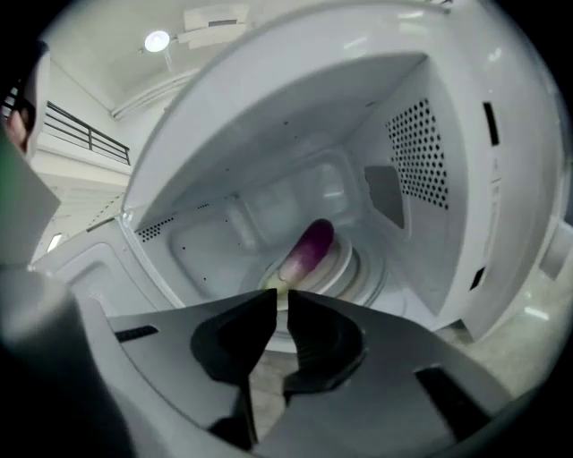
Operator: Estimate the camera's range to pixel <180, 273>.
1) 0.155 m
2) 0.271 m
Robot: 1) 0.155 m
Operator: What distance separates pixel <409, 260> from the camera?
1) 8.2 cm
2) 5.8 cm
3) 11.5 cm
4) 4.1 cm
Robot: 3) 11.5 cm
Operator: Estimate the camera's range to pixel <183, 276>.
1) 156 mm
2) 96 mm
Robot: 1) 156 mm
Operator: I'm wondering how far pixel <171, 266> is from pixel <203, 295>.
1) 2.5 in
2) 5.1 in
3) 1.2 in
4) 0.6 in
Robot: 1) 2.5 in
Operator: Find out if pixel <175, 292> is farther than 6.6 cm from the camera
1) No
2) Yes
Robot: 2) Yes
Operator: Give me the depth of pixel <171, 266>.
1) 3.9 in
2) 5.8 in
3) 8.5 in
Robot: 2) 5.8 in
